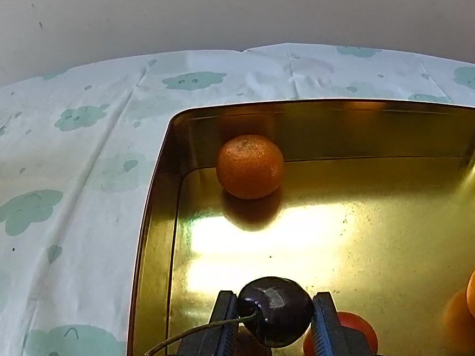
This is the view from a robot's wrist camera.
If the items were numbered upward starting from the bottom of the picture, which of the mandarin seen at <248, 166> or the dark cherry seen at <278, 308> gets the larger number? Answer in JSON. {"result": "the mandarin"}
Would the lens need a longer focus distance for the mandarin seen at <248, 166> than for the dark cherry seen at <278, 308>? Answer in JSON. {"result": "yes"}
